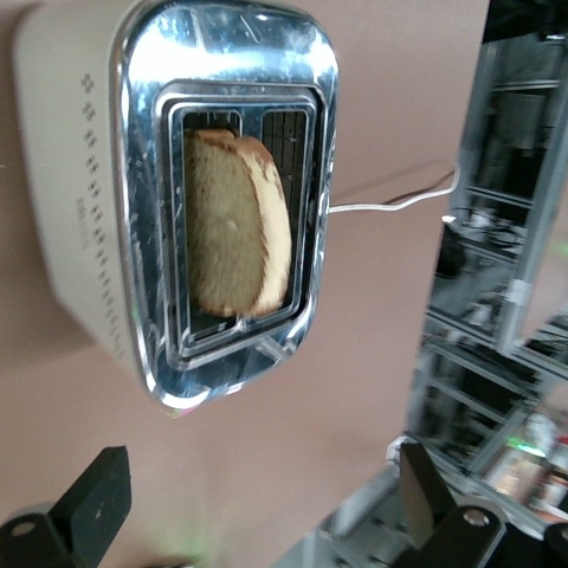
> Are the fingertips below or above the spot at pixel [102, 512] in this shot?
above
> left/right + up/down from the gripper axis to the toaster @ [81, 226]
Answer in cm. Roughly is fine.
left 12, up 8
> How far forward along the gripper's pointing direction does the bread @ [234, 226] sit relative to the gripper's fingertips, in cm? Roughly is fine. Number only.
9
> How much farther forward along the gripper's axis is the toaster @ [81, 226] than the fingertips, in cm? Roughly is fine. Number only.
12
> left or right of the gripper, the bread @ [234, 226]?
left
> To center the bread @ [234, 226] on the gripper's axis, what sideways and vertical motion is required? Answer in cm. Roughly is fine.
left 2, up 8
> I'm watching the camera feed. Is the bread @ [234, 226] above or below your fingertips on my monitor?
above
